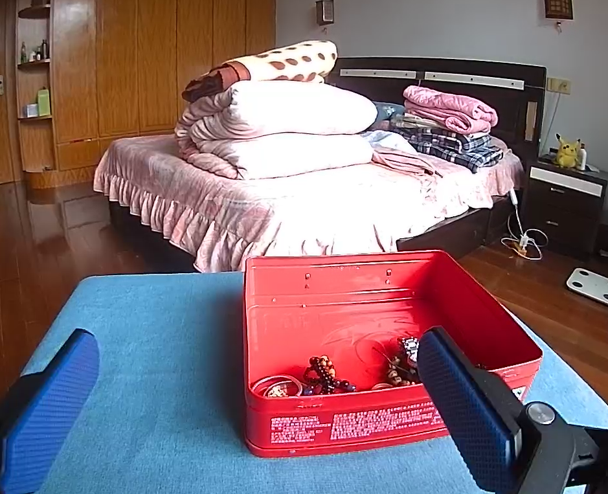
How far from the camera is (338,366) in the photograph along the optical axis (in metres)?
0.387

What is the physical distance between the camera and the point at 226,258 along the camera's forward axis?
3.845 feet

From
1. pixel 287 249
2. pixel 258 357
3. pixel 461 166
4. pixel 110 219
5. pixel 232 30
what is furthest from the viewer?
pixel 232 30

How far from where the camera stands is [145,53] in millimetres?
3029

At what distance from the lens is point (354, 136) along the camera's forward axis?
1551 mm

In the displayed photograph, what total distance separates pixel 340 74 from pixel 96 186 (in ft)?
7.396

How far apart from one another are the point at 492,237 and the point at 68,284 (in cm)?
218.3

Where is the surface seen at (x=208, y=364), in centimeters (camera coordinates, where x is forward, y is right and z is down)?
(37.7, -9.2, 11.8)

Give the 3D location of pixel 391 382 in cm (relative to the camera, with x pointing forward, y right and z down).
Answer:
(35.8, 8.5, 12.8)

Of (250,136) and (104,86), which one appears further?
(104,86)

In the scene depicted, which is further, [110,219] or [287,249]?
[110,219]

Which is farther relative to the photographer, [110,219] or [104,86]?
[104,86]

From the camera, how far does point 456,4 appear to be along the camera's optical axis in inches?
92.49

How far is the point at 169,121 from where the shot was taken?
11.153 ft

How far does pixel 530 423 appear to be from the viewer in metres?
0.069

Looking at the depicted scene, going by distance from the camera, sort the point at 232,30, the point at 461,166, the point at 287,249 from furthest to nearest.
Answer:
1. the point at 232,30
2. the point at 461,166
3. the point at 287,249

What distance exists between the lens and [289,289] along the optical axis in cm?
47.8

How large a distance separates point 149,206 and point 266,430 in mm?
1531

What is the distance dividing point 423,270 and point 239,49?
379.9 centimetres

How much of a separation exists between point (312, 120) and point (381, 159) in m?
0.411

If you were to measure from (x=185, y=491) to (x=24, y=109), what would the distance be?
3.590 meters

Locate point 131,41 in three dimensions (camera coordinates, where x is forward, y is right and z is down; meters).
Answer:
(2.904, -1.480, -1.790)

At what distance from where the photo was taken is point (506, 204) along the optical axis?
2.064 meters
